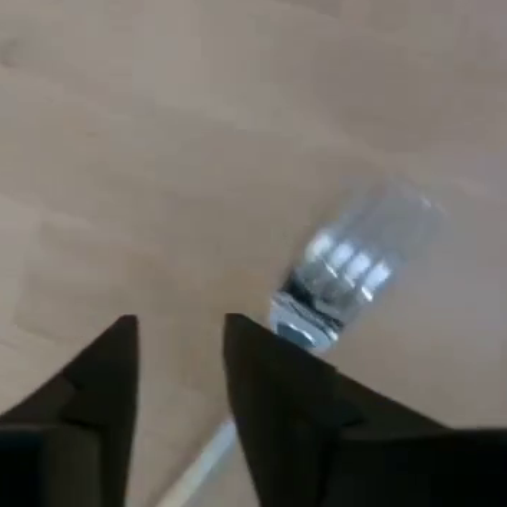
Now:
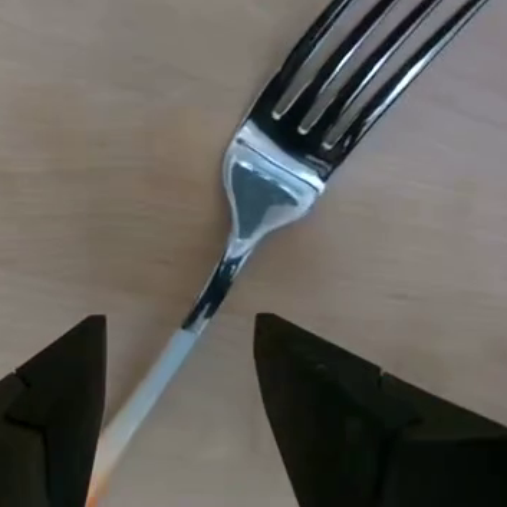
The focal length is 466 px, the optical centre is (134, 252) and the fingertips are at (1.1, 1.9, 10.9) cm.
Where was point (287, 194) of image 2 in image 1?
[308, 339]
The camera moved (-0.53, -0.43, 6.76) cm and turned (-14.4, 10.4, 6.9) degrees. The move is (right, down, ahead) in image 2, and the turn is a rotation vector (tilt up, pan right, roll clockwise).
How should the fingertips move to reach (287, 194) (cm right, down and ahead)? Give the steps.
In image 1: (308, 339)
Lens distortion: small
Without the rotation = (308, 339) rotated by (14.4, -10.4, -6.9) degrees = (217, 204)
Parallax in x = 217 − 287 = -70 px
Pixels from centre = 217 − 134 = 83 px
Depth = (focal length × move right − pixels from centre × move ahead) / parallax = (466 × (-0.53) − 83 × 6.76) / (-70) = (-246.98 − 561.08) / (-70) = -808.06 / (-70) = 11.5 cm
Right of the camera = (x − centre x) × depth / focal length = (287 − 134) × 11.5 / 466 = 3.8 cm
Down from the camera = (y − centre y) × depth / focal length = (194 − 252) × 11.5 / 466 = -1.4 cm
Offset = (right, down, depth) − fingertips = (3.8, -1.4, 11.5) − (1.1, 1.9, 10.9) = (2.7, -3.3, 0.6) cm
Would the fingertips close on that exact spot? no
